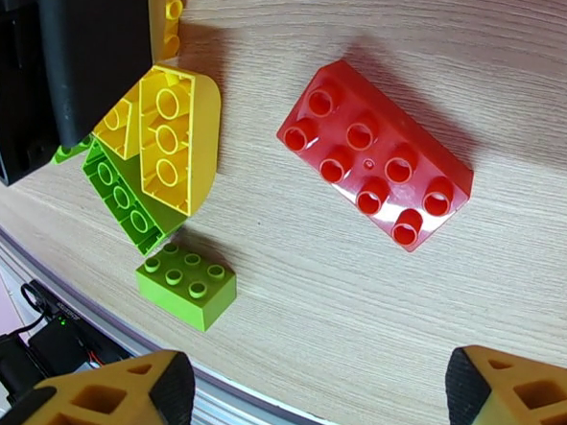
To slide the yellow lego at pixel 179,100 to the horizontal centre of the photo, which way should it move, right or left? Right
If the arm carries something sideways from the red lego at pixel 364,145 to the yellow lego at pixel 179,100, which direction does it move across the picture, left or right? Left
